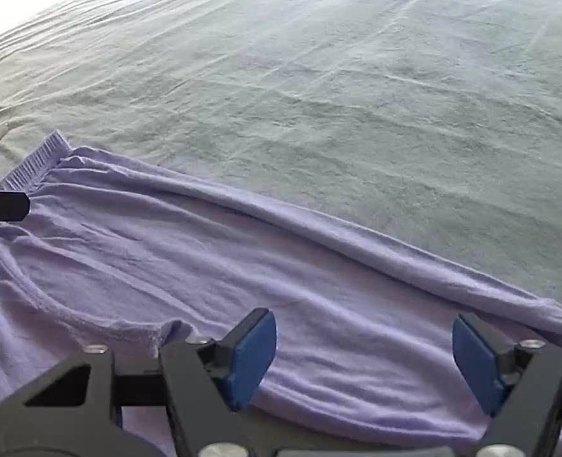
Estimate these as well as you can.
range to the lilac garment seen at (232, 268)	26.0 centimeters
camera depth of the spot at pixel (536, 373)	7.4 centimeters
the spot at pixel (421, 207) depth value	26.6 centimeters
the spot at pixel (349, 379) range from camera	19.5 centimeters
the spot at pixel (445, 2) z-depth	52.5 centimeters
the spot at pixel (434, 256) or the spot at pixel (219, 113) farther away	The spot at pixel (219, 113)
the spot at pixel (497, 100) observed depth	33.3 centimeters
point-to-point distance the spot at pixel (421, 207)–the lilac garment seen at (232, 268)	11.3 centimeters
